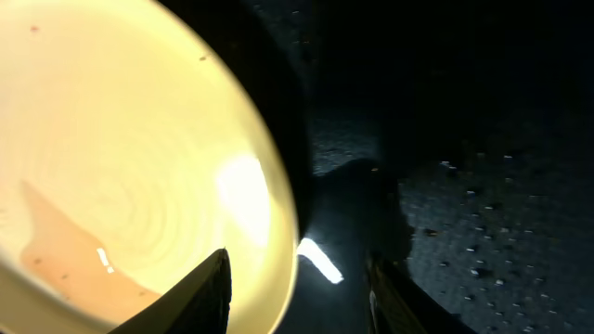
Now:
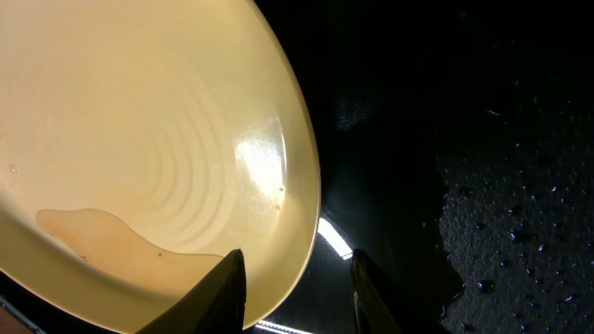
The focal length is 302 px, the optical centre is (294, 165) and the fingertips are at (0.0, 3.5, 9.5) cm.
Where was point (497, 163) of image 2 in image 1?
[454, 208]
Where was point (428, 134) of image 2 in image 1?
[392, 183]
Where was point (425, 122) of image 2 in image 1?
[389, 173]
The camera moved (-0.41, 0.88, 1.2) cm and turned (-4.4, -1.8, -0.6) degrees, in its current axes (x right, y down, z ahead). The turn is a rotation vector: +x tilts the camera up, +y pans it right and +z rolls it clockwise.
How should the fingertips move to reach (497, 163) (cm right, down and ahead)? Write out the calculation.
In image 1: (454, 208)
Lens distortion: small
Corrected for the turn = (454, 208) rotated by (4.4, 1.8, 0.6) degrees = (465, 187)
Shift in x = 465 − 497 = -32 px
Pixels from centre = 465 − 294 = 171 px
Depth = (focal length × move right − pixels from centre × move ahead) / shift = (302 × (-0.41) − 171 × 1.2) / (-32) = (-123.82 − 205.2) / (-32) = -329.02 / (-32) = 10.3 cm
Right of the camera = (x − centre x) × depth / focal length = (497 − 294) × 10.3 / 302 = 6.9 cm
Down from the camera = (y − centre y) × depth / focal length = (163 − 165) × 10.3 / 302 = -0.1 cm
Offset = (right, down, depth) − fingertips = (6.9, -0.1, 10.3) − (0.0, 3.5, 9.5) = (6.9, -3.6, 0.8) cm
Is that point where the fingertips would close? no
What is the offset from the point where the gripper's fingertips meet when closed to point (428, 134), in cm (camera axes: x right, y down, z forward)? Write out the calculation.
In image 1: (392, 183)
Lens distortion: small
Corrected for the turn = (392, 183) rotated by (4.4, 1.8, 0.6) degrees = (402, 161)
Shift in y = 161 − 134 = 27 px
Pixels from centre = 161 − 165 = -4 px
Depth = (focal length × move down − pixels from centre × move ahead) / shift = (302 × 0.88 − (-4) × 1.2) / 27 = (265.76 − (-4.8)) / 27 = 270.56 / 27 = 10.0 cm
Right of the camera = (x − centre x) × depth / focal length = (428 − 294) × 10.0 / 302 = 4.4 cm
Down from the camera = (y − centre y) × depth / focal length = (134 − 165) × 10.0 / 302 = -1.0 cm
Offset = (right, down, depth) − fingertips = (4.4, -1.0, 10.0) − (0.0, 3.5, 9.5) = (4.4, -4.5, 0.5) cm
Is that point where the fingertips would close? no
